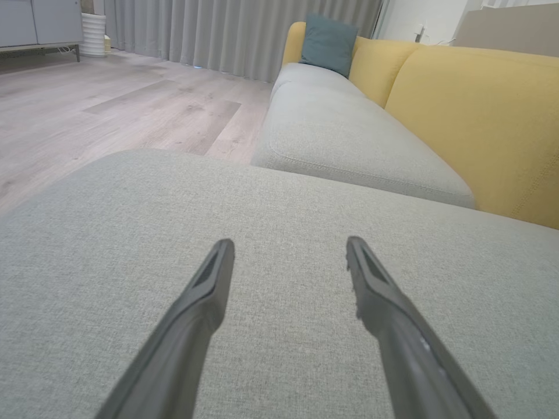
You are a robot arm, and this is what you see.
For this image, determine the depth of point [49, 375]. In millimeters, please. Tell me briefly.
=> The camera sees point [49, 375] at a depth of 166 millimeters.
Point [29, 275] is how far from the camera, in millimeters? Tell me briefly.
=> The distance from the camera to point [29, 275] is 222 millimeters.
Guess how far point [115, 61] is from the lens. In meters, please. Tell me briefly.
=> The depth of point [115, 61] is 2.859 meters.
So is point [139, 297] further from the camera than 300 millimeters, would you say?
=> no
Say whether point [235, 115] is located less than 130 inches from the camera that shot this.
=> yes
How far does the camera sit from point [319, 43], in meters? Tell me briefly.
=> The z-distance from the camera to point [319, 43] is 2.495 meters.
